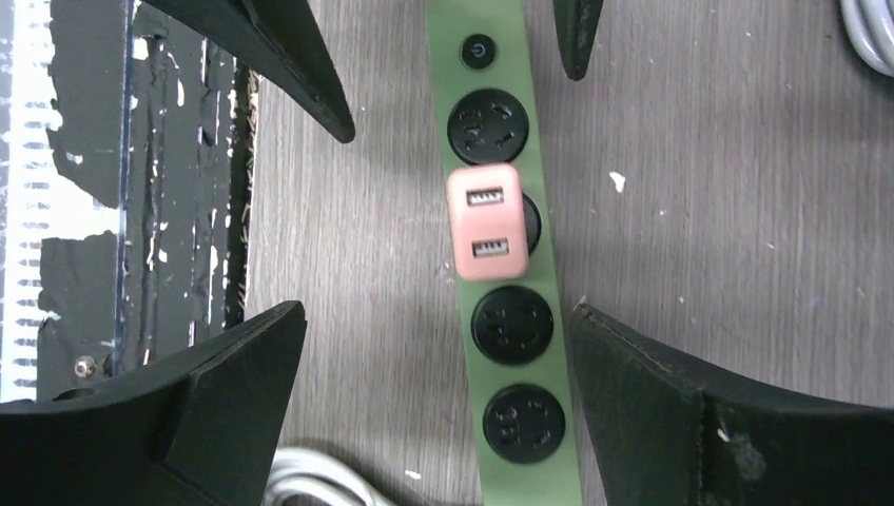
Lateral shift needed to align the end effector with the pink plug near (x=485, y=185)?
right by 1.8 cm
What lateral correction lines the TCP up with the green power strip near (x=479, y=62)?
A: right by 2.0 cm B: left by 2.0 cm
A
